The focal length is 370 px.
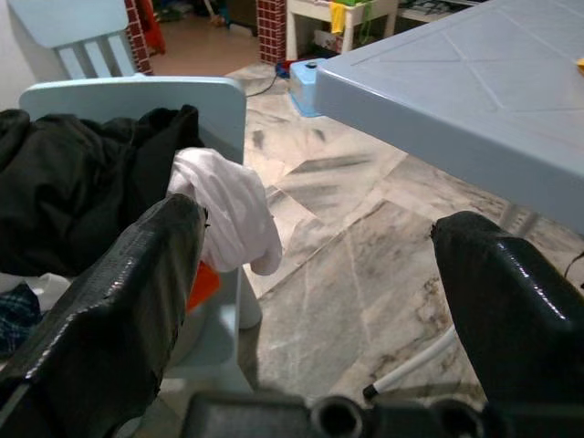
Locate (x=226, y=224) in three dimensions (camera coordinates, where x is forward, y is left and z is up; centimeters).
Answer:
(44.6, 7.8, -0.8)

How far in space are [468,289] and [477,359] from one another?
0.59 inches

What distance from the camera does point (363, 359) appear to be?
0.95 meters

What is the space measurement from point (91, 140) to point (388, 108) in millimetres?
400

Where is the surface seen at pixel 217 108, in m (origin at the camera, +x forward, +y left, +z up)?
(0.632, 0.126, 0.186)

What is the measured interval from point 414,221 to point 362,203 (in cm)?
19.9

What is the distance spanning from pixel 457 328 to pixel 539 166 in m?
0.22

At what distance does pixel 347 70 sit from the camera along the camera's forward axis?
1.170 ft

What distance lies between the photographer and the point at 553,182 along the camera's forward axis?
25.4 centimetres

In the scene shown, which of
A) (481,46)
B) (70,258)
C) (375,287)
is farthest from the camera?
(375,287)

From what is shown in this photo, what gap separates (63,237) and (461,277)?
36.2cm

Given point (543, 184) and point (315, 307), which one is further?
point (315, 307)

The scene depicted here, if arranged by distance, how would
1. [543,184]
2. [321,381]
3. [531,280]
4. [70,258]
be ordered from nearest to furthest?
[531,280] < [543,184] < [70,258] < [321,381]

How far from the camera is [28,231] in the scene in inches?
13.51

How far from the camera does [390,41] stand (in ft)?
1.39

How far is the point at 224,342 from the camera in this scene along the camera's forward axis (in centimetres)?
67.1

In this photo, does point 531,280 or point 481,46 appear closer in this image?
point 531,280

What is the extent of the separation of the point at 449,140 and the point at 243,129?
1.411ft

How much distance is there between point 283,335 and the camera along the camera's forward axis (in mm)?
1003

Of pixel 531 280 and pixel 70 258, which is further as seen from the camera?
pixel 70 258

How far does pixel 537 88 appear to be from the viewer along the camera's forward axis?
34.2 centimetres

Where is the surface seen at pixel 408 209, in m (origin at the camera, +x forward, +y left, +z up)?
(1.373, -0.429, 0.029)

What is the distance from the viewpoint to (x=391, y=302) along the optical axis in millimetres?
1078
